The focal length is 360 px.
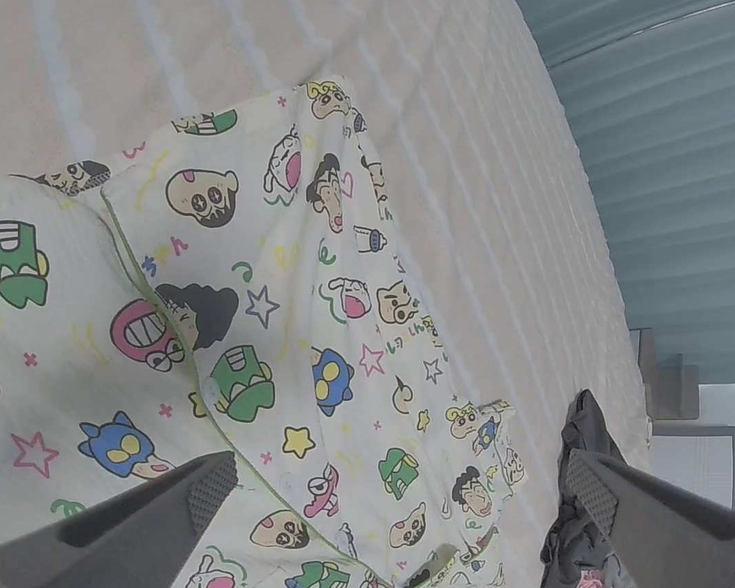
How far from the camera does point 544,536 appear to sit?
512mm

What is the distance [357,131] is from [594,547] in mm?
767

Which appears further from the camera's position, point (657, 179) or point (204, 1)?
point (657, 179)

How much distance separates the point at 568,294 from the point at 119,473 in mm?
764

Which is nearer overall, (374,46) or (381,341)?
(381,341)

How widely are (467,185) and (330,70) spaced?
0.758 feet

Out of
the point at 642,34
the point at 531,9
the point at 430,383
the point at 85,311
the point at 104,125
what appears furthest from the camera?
the point at 531,9

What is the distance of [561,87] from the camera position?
1.060m

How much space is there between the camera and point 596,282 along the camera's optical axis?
847 millimetres

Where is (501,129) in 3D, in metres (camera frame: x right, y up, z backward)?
(0.229, 0.286, -0.552)

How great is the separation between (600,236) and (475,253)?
0.790 m

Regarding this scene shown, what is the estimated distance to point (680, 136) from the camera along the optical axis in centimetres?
89.0

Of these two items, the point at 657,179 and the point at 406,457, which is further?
the point at 657,179

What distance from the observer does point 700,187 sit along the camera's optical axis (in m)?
0.936

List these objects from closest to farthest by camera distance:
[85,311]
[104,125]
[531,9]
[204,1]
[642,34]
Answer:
[85,311]
[104,125]
[204,1]
[642,34]
[531,9]

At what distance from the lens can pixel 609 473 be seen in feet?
0.226

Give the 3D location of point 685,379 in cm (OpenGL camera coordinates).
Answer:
(160.9, -45.4, -136.7)

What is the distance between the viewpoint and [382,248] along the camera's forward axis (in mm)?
323

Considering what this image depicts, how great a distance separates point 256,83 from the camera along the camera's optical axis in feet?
0.846

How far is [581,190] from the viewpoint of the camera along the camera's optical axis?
0.871 metres

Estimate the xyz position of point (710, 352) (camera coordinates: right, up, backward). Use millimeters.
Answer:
(1673, -306, -1265)

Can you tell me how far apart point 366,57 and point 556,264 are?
526 millimetres

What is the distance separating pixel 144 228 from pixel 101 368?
0.083 m
